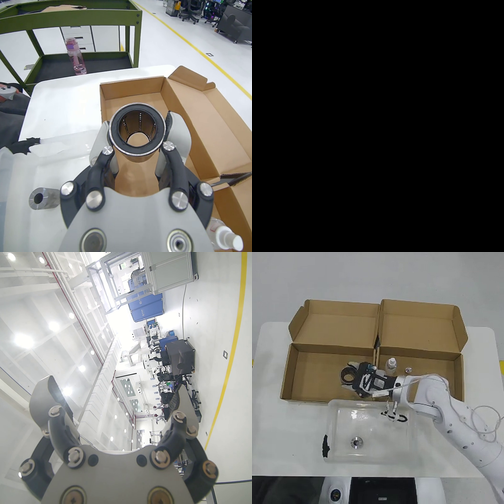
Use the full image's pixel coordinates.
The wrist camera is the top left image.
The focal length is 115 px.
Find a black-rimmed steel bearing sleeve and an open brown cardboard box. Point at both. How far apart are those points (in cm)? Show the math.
Black-rimmed steel bearing sleeve: pixel (137, 151), depth ~ 9.7 cm
Open brown cardboard box: pixel (132, 90), depth ~ 39.3 cm
Offset in the image plane ~ 13.3 cm
Depth offset = 39.3 - 9.7 = 29.6 cm
Straight-line distance = sqrt(offset in the image plane**2 + depth offset**2) = sqrt(13.3**2 + 29.6**2) = 32.5 cm
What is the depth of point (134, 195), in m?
0.247
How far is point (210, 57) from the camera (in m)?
1.943
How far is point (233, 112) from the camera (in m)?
0.412
